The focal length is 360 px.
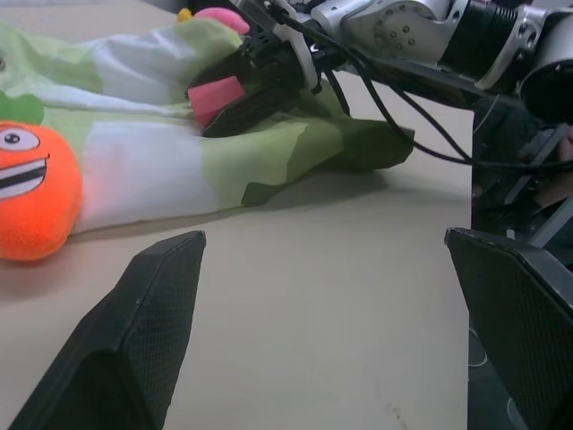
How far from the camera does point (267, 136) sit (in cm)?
27.2

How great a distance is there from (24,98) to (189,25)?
161 millimetres

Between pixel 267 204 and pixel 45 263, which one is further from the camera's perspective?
pixel 267 204

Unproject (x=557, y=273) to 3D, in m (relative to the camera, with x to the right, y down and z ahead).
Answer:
(0.051, 0.011, 0.066)

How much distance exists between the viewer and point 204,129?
30.3cm

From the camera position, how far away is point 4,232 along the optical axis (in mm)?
168

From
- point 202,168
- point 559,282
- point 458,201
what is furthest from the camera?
point 458,201

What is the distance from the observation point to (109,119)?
28.2cm

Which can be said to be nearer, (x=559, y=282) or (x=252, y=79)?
(x=559, y=282)

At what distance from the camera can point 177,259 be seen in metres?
0.079

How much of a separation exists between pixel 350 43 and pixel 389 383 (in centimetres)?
26.7

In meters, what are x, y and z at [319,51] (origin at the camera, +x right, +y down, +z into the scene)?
(0.027, -0.138, 0.293)

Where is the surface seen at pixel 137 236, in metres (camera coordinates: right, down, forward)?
(-0.093, 0.013, 0.219)

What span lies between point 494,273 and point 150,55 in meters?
0.352

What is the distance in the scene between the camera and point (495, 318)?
78 mm

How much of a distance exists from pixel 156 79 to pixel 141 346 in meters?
0.333

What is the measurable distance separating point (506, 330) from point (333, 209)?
21.8cm

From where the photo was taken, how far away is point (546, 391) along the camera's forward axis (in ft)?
0.207

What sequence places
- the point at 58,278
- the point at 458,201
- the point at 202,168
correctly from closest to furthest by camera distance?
the point at 58,278, the point at 202,168, the point at 458,201

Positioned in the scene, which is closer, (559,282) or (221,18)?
(559,282)

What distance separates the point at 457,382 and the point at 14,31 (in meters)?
0.451

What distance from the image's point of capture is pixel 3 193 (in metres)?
0.171

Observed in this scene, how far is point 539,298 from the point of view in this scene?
0.211ft
